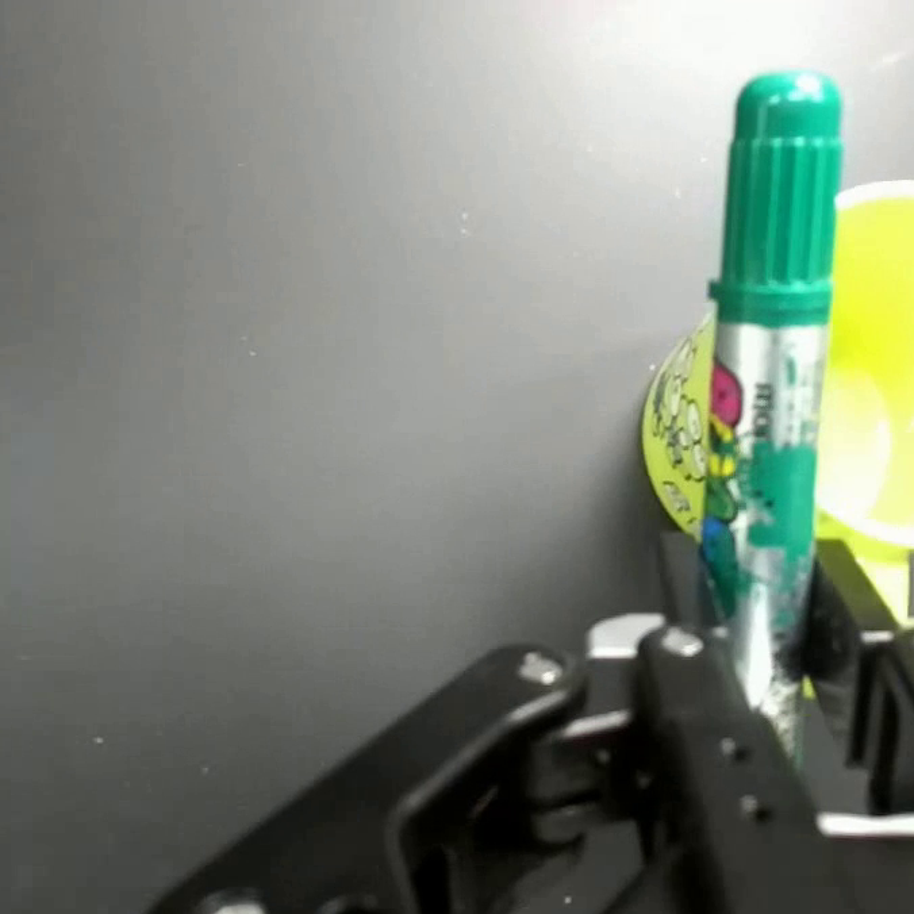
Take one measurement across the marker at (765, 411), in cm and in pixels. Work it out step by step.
Actual size ~ 1.6 cm
Edge pixels: (710, 408), (817, 415)
Apparent size = sqrt((817 - 710)**2 + (415 - 408)**2) = 107 px
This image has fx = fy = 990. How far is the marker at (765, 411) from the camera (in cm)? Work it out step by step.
Distance = focal length * actual size / apparent size = 990 * 1.6 / 107 = 14.8 cm
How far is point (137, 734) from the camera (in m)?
0.27
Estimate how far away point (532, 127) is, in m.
0.32
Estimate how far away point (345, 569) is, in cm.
28.9
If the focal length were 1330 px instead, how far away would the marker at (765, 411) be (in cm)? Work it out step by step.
Distance = focal length * actual size / apparent size = 1330 * 1.6 / 107 = 19.9 cm
